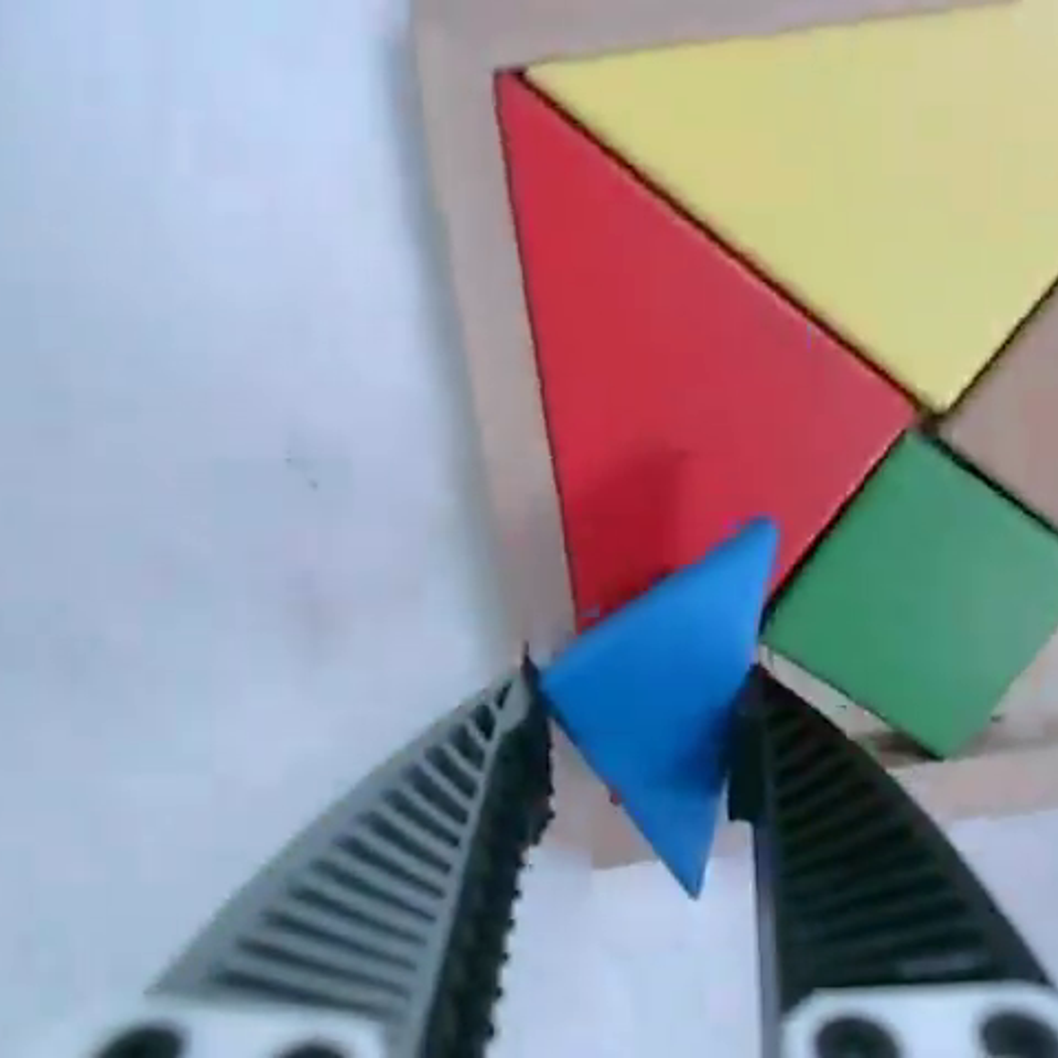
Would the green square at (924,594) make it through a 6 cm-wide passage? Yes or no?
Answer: yes
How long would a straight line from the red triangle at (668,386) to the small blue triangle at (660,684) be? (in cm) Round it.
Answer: 4 cm
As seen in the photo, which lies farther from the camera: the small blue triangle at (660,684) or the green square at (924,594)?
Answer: the green square
